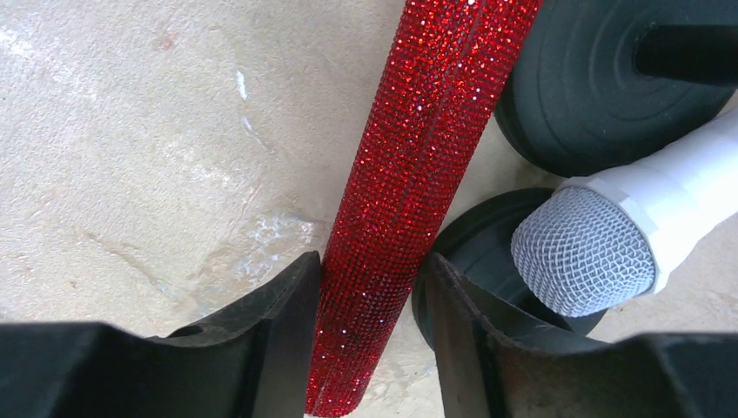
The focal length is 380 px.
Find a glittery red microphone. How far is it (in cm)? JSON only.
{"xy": [459, 37], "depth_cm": 9.9}
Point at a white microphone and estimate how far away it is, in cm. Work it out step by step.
Position in the image: (603, 243)
Endpoints: (618, 167), (666, 282)
Apparent size = sqrt((666 - 618)^2 + (282 - 167)^2) = 125 px
Physical size ≈ 4.2 cm
Depth = focal length * physical size / apparent size = 380 * 4.2 / 125 = 12.8 cm
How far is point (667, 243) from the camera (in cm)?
12.1
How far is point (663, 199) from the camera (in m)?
0.12
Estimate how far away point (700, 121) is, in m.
0.15
